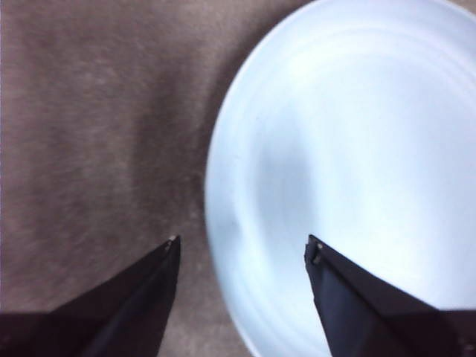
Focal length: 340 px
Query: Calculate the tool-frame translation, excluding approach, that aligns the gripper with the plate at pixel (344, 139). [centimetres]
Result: 5.3 cm right, 2.9 cm up.
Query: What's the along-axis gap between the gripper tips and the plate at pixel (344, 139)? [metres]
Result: Roughly 0.057 m.
